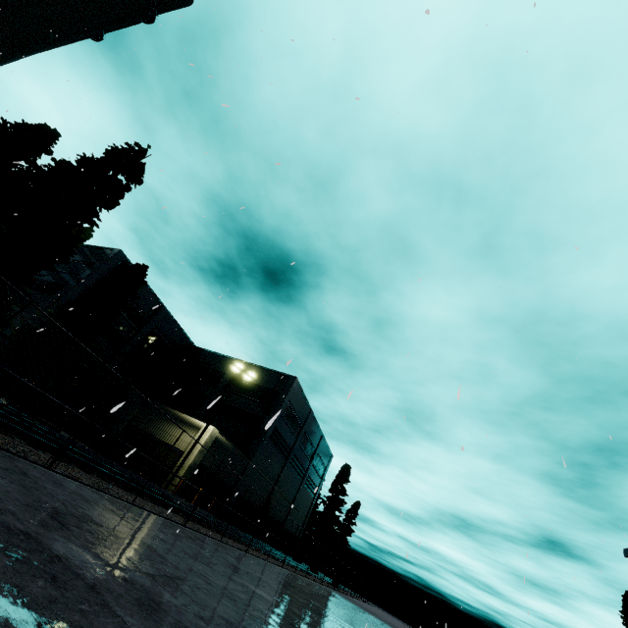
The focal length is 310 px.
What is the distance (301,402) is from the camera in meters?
38.9

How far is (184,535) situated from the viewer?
755 centimetres

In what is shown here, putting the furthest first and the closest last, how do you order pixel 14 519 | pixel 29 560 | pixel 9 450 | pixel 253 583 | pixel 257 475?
pixel 257 475, pixel 253 583, pixel 9 450, pixel 14 519, pixel 29 560

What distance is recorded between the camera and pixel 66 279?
1191 inches

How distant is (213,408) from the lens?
3562 cm

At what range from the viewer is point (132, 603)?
96.0 inches

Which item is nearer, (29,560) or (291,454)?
(29,560)

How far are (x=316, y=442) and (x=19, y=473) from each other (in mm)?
44827

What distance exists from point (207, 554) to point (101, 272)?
31.4m

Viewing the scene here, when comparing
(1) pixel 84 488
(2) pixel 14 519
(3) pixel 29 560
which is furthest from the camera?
(1) pixel 84 488

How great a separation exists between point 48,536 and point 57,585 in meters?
0.98

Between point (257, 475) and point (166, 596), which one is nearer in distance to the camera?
point (166, 596)

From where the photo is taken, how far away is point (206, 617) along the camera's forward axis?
3057 mm

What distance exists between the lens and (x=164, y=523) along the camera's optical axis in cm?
749

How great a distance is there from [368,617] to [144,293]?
3393cm

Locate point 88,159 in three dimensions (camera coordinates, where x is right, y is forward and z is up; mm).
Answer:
(-11301, 15758, 7756)

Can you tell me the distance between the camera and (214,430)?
81.4 ft

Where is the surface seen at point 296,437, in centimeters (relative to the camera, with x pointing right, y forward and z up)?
(-216, 3941, -1545)

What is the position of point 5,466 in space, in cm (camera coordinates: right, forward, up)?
(-416, 423, -206)

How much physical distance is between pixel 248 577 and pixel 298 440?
34216 mm

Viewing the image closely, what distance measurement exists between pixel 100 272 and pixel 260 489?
27.4m

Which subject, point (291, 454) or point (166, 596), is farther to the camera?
point (291, 454)

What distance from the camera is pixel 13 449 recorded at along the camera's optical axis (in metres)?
5.92
